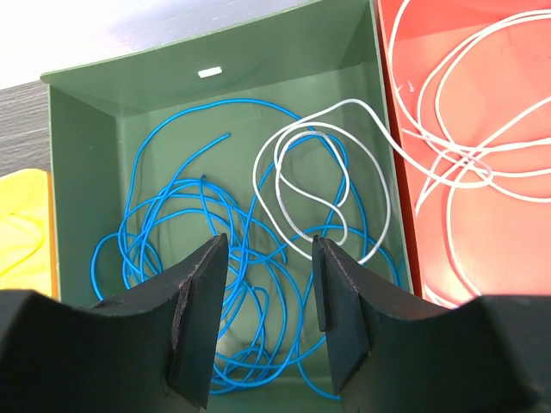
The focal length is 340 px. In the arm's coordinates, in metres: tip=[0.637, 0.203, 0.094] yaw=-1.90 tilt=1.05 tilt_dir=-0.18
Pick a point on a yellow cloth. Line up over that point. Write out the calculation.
Yellow cloth: pixel (26, 254)
Spot straight below the gripper: (295, 250)
Error right in the image ≈ -0.206 m
Error up in the image ≈ -0.004 m
Image right, in the arm's axes = (cos(yaw), sin(yaw)) = (cos(-1.90), sin(-1.90)) = (-0.323, -0.946)
Image up, in the arm's axes = (-sin(yaw), cos(yaw)) = (0.946, -0.323)
Move = error right * image right + error up * image up = -0.206 * (-0.323, -0.946) + (-0.004) * (0.946, -0.323) = (0.063, 0.196) m
Goal = tip + move = (0.637, 0.203) + (0.063, 0.196) = (0.700, 0.399) m
Length of the move = sqrt(0.063^2 + 0.196^2) = 0.206 m
Lined up before the move (within 0.02 m)? 0.206 >= 0.02, so no
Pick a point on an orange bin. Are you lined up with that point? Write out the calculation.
Orange bin: pixel (500, 232)
Spot straight below the gripper: (295, 250)
Error right in the image ≈ 0.114 m
Error up in the image ≈ 0.010 m
Image right, in the arm's axes = (cos(yaw), sin(yaw)) = (cos(-1.90), sin(-1.90)) = (-0.323, -0.946)
Image up, in the arm's axes = (-sin(yaw), cos(yaw)) = (0.946, -0.323)
Move = error right * image right + error up * image up = 0.114 * (-0.323, -0.946) + 0.010 * (0.946, -0.323) = (-0.027, -0.111) m
Goal = tip + move = (0.637, 0.203) + (-0.027, -0.111) = (0.610, 0.092) m
Length of the move = sqrt((-0.027)^2 + (-0.111)^2) = 0.114 m
Lined up (within 0.02 m)? 0.114 >= 0.02, so no
